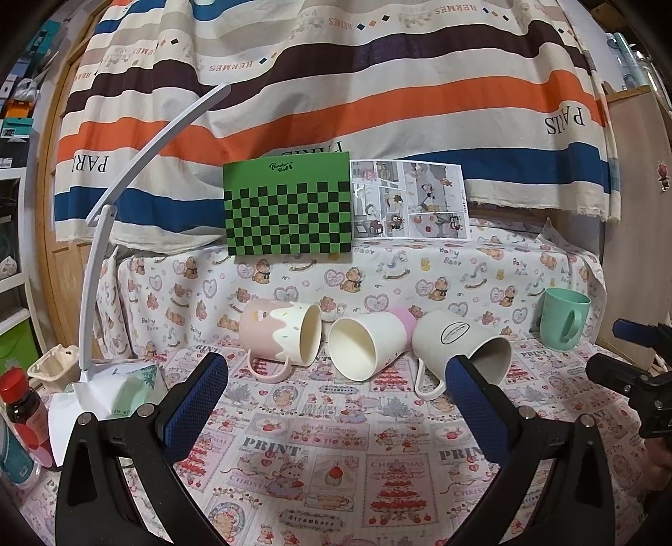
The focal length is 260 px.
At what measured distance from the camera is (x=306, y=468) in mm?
170

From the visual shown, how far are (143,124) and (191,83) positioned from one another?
0.380ft

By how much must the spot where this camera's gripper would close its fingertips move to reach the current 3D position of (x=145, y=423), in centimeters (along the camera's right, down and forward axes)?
(-5.8, 1.0, -7.6)

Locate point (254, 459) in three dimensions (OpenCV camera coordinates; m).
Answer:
(-0.069, 0.153, 0.175)

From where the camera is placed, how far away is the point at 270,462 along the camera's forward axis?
174mm

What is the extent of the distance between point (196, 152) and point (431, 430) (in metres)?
0.503

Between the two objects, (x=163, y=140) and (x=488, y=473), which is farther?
(x=163, y=140)

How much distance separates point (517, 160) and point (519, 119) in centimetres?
7.9

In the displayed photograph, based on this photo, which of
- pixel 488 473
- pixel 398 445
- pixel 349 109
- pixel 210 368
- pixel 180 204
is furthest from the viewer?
pixel 349 109

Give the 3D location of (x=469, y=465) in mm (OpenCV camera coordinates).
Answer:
(113, 155, 154)

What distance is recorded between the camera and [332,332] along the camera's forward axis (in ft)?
1.043

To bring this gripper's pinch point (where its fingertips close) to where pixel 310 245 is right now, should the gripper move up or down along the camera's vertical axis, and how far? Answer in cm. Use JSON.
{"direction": "up", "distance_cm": 8.0}

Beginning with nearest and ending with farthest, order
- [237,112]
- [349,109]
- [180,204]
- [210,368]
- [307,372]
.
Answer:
[210,368], [307,372], [237,112], [180,204], [349,109]

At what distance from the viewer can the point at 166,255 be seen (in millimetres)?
379

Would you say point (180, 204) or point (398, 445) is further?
point (180, 204)

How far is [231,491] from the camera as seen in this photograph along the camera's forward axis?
138mm

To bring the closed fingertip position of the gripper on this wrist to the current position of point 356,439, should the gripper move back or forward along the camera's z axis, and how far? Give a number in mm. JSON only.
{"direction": "forward", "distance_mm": 74}

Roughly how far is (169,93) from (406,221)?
48.3cm

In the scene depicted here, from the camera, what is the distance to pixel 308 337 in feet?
1.123

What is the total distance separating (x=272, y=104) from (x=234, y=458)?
460 mm

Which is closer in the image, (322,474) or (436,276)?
(322,474)

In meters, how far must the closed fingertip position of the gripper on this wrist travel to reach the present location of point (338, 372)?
0.202

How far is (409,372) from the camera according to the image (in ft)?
1.005

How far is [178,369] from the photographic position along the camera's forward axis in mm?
305

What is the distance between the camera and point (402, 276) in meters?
0.360

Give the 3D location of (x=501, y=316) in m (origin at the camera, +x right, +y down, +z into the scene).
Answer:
(0.283, 0.062, 0.369)

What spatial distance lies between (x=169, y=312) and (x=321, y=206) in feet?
1.099
